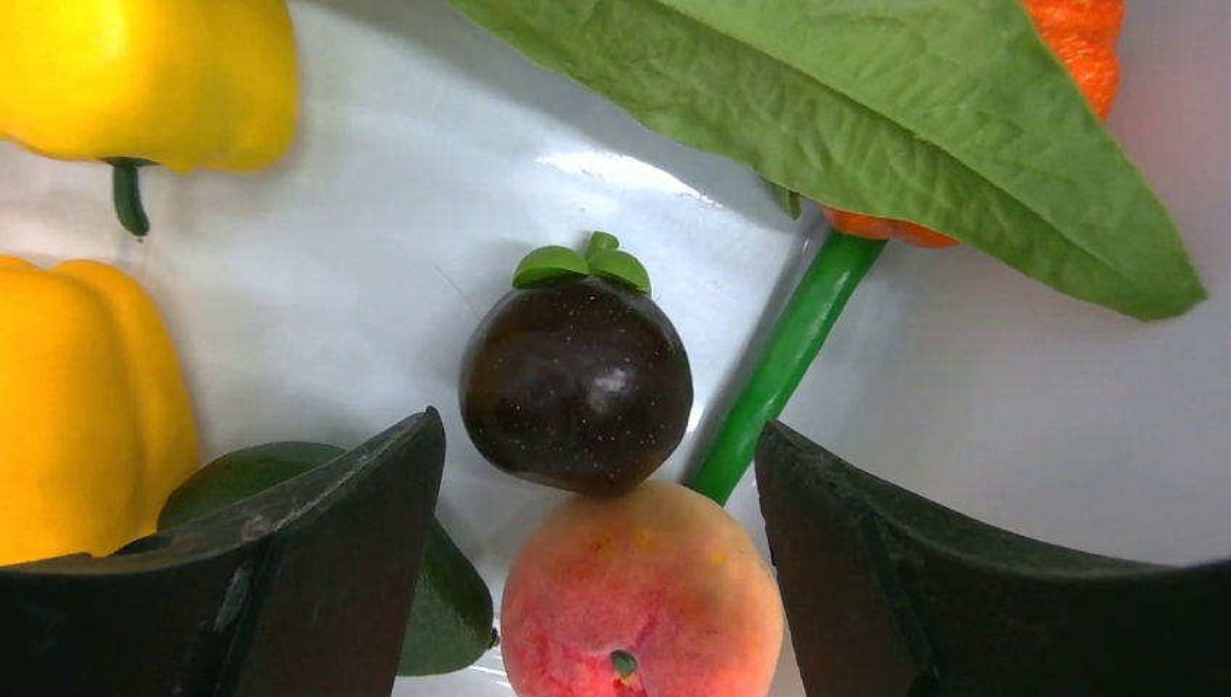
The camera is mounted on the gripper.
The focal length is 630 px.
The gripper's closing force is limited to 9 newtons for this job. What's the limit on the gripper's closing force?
9 newtons
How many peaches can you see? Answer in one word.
One
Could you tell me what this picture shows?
A dark gripper reaches into a white container holding realistic-looking produce, including a mangosteen, a peach, yellow peppers and a large green leaf.
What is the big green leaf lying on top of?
The leaf is lying over a bumpy orange object.
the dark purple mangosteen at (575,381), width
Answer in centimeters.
about 6.0 cm
